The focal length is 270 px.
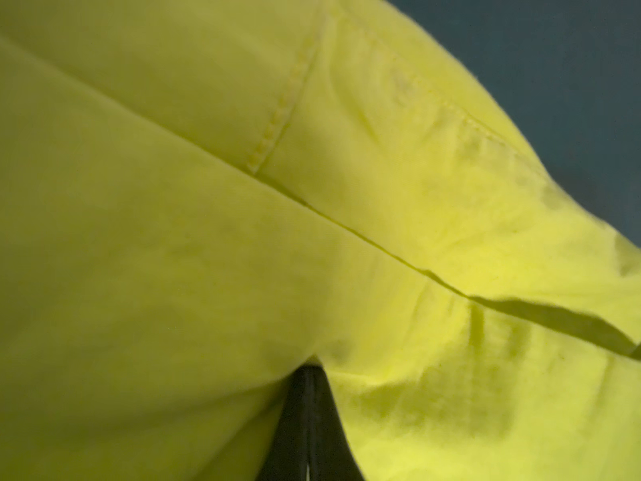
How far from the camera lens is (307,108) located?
0.07 meters

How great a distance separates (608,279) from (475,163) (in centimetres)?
10.5

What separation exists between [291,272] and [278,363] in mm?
28

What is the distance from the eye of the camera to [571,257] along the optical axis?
0.409 feet

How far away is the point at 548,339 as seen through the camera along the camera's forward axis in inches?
5.09

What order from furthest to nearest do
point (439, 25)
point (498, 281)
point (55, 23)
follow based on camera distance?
point (498, 281) > point (439, 25) > point (55, 23)

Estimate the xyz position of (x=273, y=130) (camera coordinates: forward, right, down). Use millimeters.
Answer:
(74, -13, -29)

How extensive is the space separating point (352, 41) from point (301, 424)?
97 millimetres

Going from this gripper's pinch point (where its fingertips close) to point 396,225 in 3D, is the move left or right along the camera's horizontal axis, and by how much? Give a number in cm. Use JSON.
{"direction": "right", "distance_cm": 3.0}

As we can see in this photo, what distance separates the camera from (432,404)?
11.2 centimetres

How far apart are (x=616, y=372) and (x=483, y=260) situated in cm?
11.4

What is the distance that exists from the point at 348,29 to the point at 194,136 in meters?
0.05

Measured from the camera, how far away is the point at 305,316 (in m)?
0.09

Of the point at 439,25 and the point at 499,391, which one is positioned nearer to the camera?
the point at 439,25

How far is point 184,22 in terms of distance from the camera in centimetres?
6.4

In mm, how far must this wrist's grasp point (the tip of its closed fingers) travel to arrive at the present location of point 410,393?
43

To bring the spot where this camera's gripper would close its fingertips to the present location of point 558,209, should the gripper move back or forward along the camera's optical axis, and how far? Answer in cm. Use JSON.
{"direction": "forward", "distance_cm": 2.0}

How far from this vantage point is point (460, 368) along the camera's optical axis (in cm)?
11.6

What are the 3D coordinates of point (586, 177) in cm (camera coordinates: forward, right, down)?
(13.3, 12.7, -2.8)

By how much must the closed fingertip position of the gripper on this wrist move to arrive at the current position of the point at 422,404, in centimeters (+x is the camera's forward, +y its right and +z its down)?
(1.4, 4.4, 1.3)

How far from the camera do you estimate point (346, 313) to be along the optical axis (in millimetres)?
92

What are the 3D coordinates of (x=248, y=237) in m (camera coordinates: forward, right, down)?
(0.080, -0.022, -0.001)

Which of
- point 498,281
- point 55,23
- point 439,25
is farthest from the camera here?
point 498,281

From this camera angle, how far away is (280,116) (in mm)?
73

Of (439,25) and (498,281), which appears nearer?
(439,25)

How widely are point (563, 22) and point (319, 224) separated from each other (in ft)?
0.44

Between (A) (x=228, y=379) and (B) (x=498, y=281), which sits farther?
(B) (x=498, y=281)
